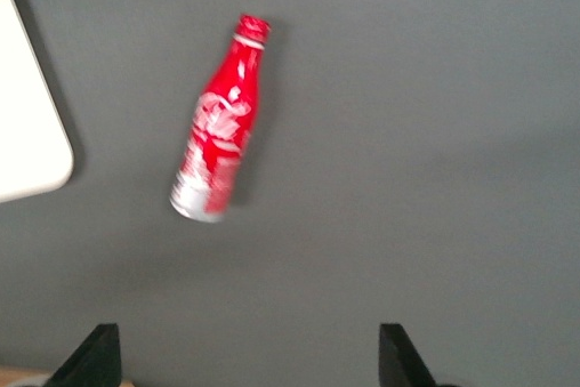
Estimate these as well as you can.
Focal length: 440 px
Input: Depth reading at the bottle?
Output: Approximately 37.6 cm
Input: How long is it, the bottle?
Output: Approximately 18.5 cm
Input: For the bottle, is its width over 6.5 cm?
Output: No
